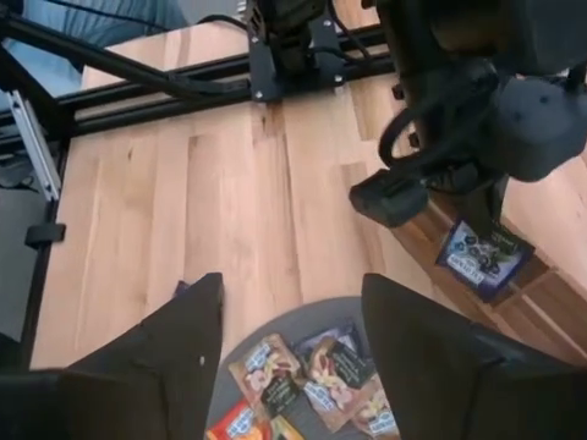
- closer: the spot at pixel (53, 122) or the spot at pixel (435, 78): The spot at pixel (435, 78).
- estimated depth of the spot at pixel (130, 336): 0.07 m.
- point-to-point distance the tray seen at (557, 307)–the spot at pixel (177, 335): 0.41 m.
